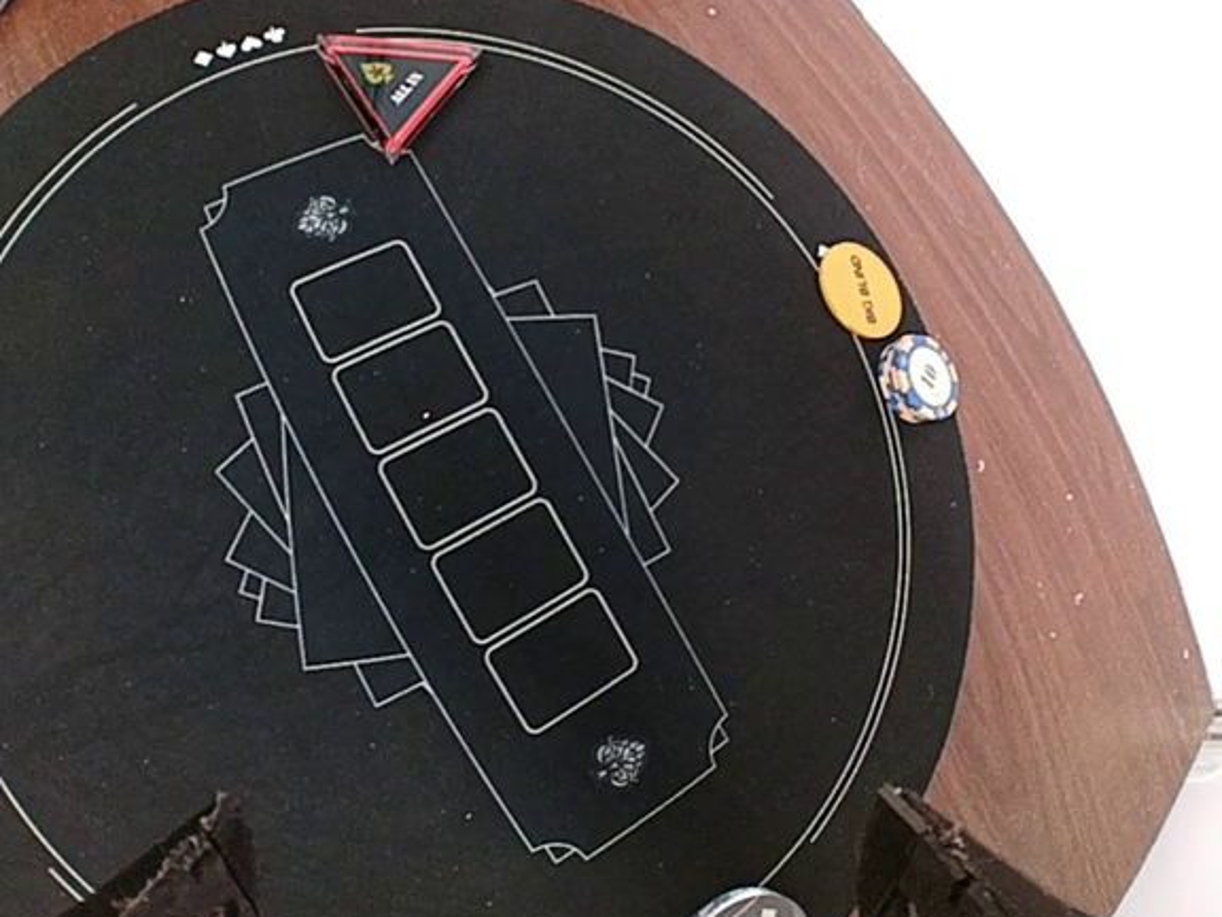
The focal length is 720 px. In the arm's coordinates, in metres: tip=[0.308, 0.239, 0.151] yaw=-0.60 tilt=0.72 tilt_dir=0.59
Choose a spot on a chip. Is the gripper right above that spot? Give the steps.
Chip: at (917, 374)
Spot straight below the gripper: (431, 738)
Offset right in the image ≈ 0.207 m
Offset up in the image ≈ 0.139 m
Image right, in the arm's axes = (cos(yaw), sin(yaw)) = (cos(-0.60), sin(-0.60)) = (0.825, -0.565)
Image up, in the arm's axes = (-sin(yaw), cos(yaw)) = (0.565, 0.825)
Move = offset right × image right + offset up × image up = 0.207 × (0.825, -0.565) + 0.139 × (0.565, 0.825) = (0.249, -0.002) m
Goal = tip + move = (0.308, 0.239) + (0.249, -0.002) = (0.557, 0.237) m
Length of the move = √(0.249² + (-0.002)²) = 0.249 m
Lined up (within 0.02 m)? 0.249 ≥ 0.02, so no
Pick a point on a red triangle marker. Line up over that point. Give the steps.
Red triangle marker: at (395, 79)
Spot straight below the gripper: (431, 738)
Offset right in the image ≈ -0.026 m
Offset up in the image ≈ 0.247 m
Image right, in the arm's axes = (cos(yaw), sin(yaw)) = (cos(-0.60), sin(-0.60)) = (0.825, -0.565)
Image up, in the arm's axes = (-sin(yaw), cos(yaw)) = (0.565, 0.825)
Move = offset right × image right + offset up × image up = -0.026 × (0.825, -0.565) + 0.247 × (0.565, 0.825) = (0.118, 0.218) m
Goal = tip + move = (0.308, 0.239) + (0.118, 0.218) = (0.426, 0.457) m
Length of the move = √(0.118² + 0.218²) = 0.248 m
Already lined up (within 0.02 m)? 0.248 ≥ 0.02, so no
